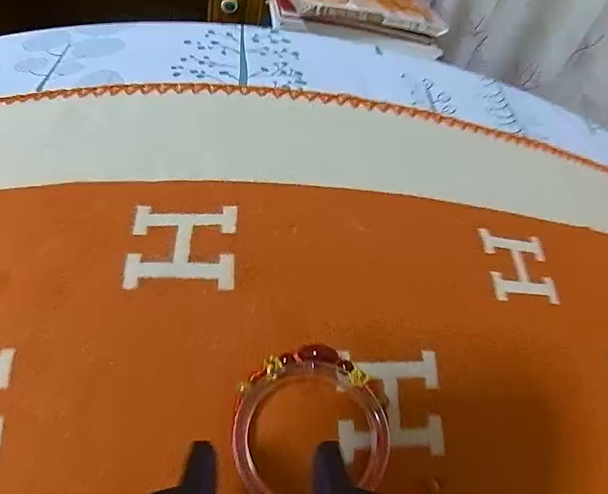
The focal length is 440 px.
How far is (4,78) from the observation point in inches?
9.18

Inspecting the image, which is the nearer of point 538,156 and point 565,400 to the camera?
point 565,400

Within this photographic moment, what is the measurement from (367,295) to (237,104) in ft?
0.43

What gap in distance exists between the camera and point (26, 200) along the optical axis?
0.597ft

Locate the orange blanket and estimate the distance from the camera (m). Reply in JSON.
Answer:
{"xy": [45, 303], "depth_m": 0.156}

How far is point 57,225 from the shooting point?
0.582 ft

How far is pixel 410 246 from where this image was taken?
0.691ft

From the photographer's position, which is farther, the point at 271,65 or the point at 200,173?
the point at 271,65

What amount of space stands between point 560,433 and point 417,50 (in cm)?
60.5

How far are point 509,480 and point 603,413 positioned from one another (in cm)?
8.0

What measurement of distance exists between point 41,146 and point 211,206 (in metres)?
0.10

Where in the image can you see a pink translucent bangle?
(309, 433)

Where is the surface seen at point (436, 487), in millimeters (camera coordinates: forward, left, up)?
(149, -54, -90)

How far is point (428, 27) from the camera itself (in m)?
0.61

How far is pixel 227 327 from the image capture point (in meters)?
0.17

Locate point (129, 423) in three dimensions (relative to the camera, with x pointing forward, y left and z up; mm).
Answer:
(138, 62, -61)

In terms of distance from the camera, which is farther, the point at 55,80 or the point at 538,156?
the point at 538,156

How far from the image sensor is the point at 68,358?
0.15 m

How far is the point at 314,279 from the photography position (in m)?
0.19
